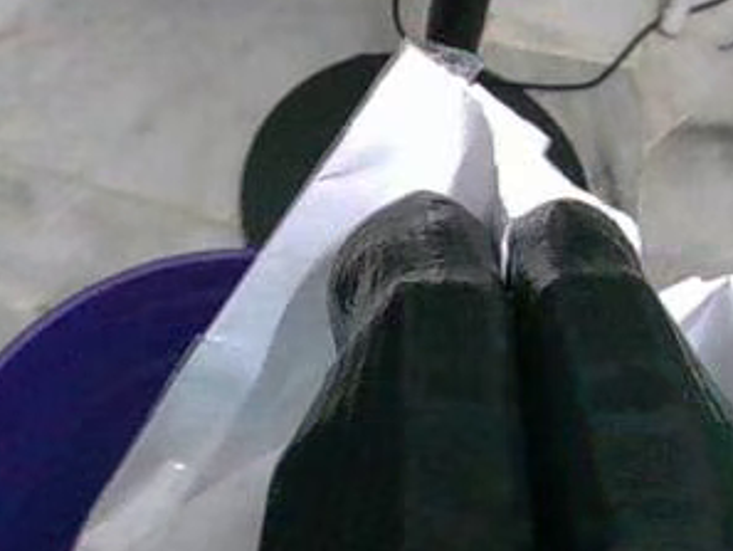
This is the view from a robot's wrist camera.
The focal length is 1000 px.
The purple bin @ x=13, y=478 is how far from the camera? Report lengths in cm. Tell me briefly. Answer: Maybe 49.2 cm.
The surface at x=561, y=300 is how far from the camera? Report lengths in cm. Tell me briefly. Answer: Maybe 7.7 cm.
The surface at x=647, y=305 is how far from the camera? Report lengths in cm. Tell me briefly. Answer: Maybe 7.7 cm.
